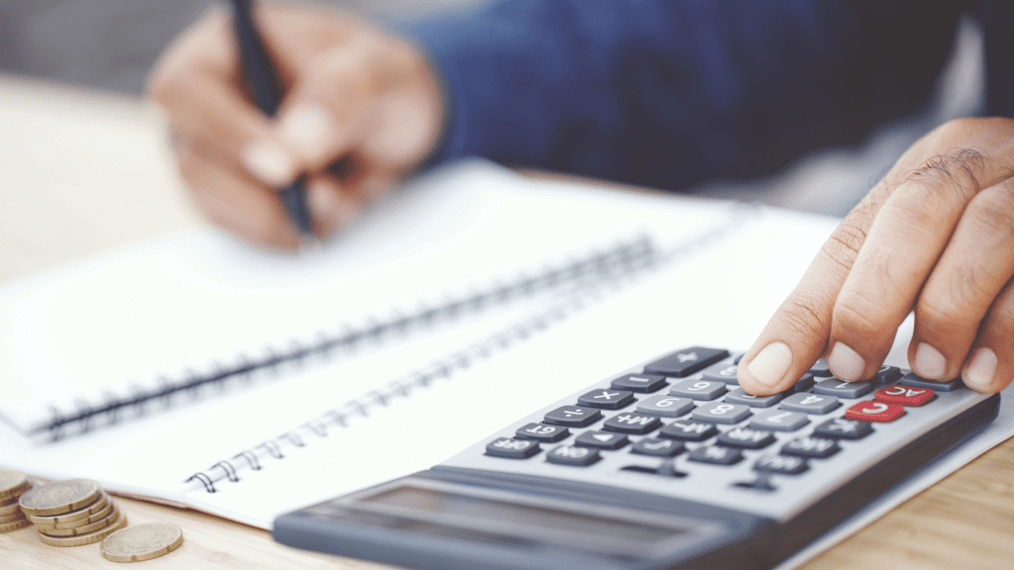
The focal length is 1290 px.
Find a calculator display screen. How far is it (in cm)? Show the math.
Location: (527, 517)
Edges: (363, 498), (688, 531)
Apparent size = √((688 - 363)² + (531 - 498)²) = 327 px
Real size ≈ 7.3 cm
Distance = focal length × real size / apparent size = 1290 × 7.3 / 327 = 28.8 cm
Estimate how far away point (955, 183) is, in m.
0.343
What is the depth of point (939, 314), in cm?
32.8
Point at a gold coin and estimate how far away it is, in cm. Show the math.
Location: (84, 536)
Edges: (43, 542), (126, 525)
Apparent size = √((126 - 43)² + (542 - 525)²) = 85 px
Real size ≈ 2.1 cm
Distance = focal length × real size / apparent size = 1290 × 2.1 / 85 = 31.9 cm
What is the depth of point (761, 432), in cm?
30.2
